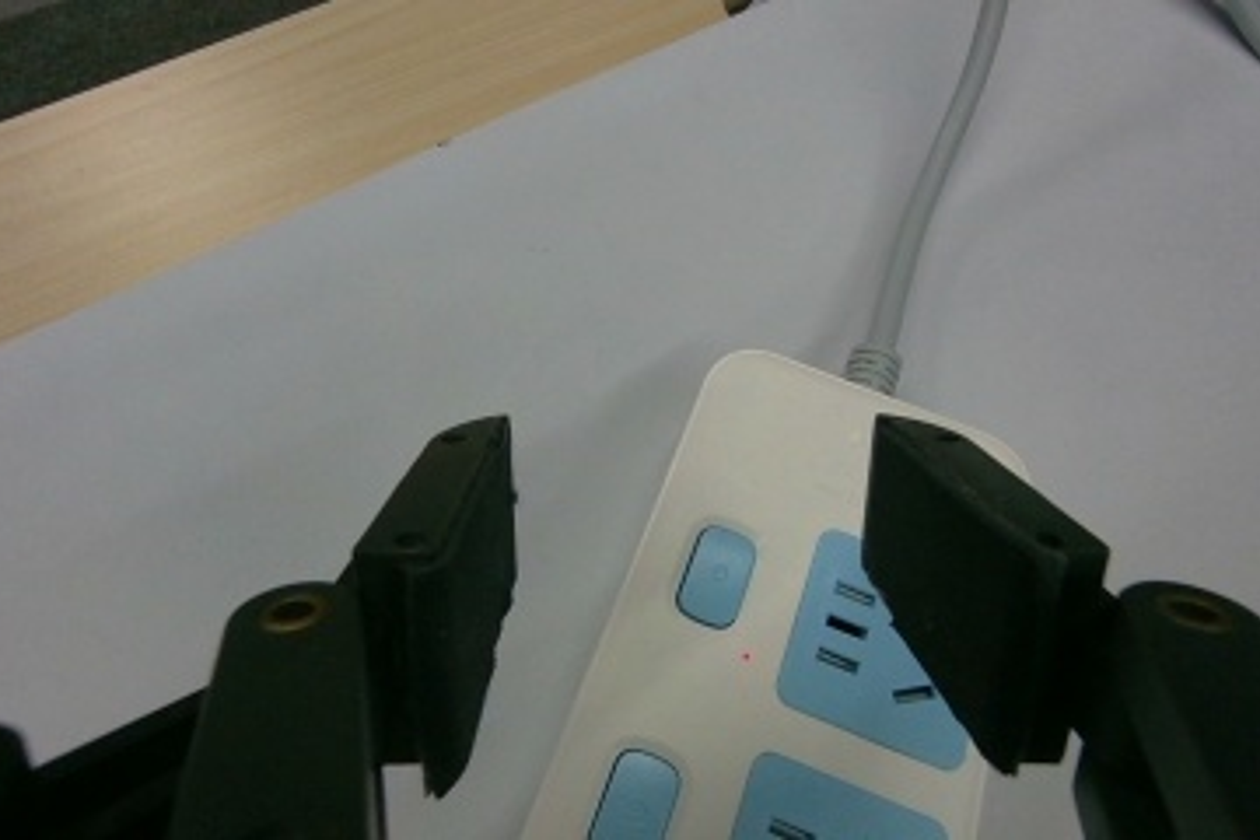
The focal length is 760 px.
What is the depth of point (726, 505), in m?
0.148
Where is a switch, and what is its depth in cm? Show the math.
Pixel: (719, 568)
Opposite edges: (702, 620), (731, 533)
Apparent size = sqrt((731 - 702)^2 + (620 - 533)^2) = 92 px
Real size ≈ 1.7 cm
Distance from the camera = focal length * real size / apparent size = 760 * 1.7 / 92 = 14.0 cm
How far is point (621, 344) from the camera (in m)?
0.198
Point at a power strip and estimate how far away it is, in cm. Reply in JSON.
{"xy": [761, 726], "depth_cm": 13.1}
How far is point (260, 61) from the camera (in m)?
0.253
